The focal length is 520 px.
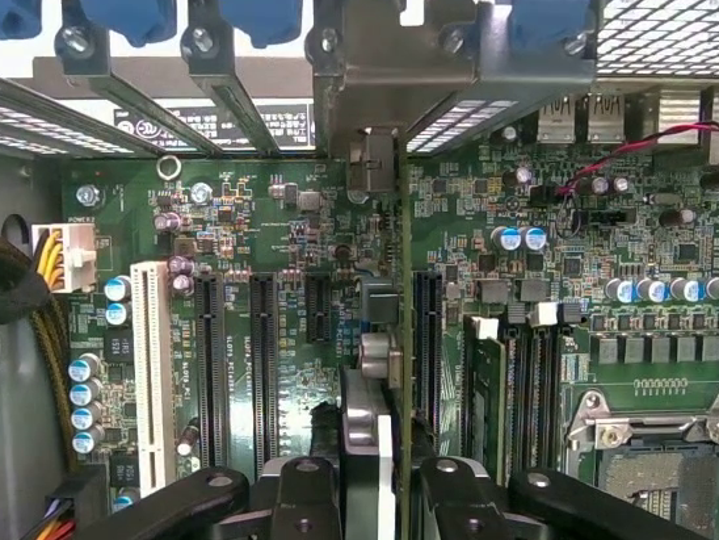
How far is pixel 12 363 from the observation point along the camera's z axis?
169 mm

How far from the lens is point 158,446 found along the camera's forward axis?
18.4cm

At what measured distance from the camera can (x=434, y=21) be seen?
0.08 metres

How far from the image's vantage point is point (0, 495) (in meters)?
0.16

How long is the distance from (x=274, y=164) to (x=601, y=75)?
0.367 ft

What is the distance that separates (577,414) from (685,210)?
8.7 centimetres

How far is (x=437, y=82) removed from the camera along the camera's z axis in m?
0.09

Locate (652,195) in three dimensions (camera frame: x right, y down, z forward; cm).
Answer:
(11.2, -2.9, 20.1)

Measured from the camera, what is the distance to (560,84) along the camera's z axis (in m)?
0.09

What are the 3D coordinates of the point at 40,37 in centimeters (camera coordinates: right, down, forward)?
(-5.1, -3.7, 7.9)

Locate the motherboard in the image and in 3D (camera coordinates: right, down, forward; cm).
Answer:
(654, 271), at (11.5, 0.0, 20.5)

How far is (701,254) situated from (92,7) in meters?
0.22

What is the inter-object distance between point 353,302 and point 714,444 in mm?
156

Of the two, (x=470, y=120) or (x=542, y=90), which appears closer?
(x=542, y=90)

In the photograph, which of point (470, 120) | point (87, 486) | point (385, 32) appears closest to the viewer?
point (385, 32)

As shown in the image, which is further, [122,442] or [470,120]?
[122,442]

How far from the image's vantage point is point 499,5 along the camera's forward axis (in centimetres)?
8.0

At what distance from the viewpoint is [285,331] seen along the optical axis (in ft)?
0.64
